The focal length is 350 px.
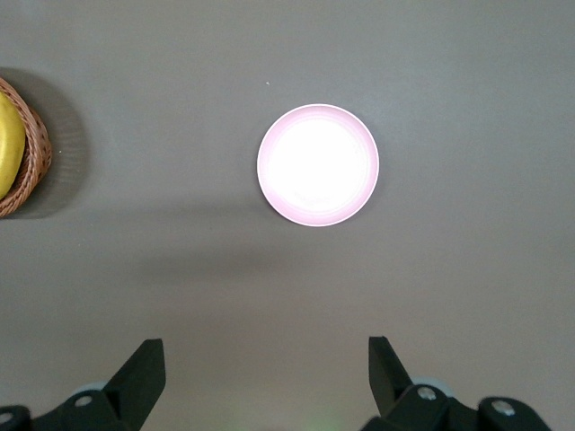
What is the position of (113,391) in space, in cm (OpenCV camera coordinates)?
(-5.8, 5.7, 11.3)

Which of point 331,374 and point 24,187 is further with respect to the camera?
point 331,374

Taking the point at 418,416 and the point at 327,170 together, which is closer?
the point at 418,416

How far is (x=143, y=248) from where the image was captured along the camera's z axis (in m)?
0.619

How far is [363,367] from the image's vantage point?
64.8cm

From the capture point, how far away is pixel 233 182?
23.40 inches

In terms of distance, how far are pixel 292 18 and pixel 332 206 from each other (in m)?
0.308

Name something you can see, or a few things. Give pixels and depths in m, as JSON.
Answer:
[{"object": "pink plate", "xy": [318, 164], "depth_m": 0.578}]

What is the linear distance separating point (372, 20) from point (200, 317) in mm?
584

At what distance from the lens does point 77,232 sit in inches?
24.29

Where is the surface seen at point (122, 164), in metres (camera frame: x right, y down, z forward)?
(-0.287, -0.090, 0.594)

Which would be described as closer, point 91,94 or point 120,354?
point 91,94

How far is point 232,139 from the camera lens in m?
0.582

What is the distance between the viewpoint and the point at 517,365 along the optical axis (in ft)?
2.098

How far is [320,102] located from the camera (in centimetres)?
56.8

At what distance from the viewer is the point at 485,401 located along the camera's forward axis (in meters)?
0.099

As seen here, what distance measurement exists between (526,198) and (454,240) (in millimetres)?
138

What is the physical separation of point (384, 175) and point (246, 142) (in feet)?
0.779
